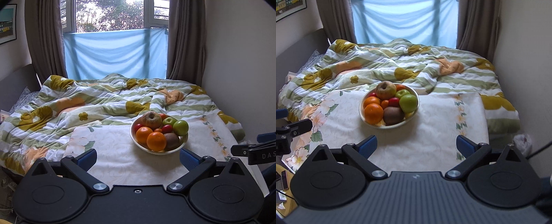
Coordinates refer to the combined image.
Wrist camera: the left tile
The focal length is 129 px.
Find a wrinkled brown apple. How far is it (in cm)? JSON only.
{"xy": [151, 120], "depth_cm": 43.3}
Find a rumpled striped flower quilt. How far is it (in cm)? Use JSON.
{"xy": [96, 102], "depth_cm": 97.1}
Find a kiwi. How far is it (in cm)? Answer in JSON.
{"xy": [171, 141], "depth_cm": 38.3}
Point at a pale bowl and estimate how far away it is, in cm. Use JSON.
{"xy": [183, 143], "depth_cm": 38.5}
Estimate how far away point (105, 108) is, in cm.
86.5
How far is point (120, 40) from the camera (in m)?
1.32
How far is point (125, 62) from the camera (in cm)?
149.1
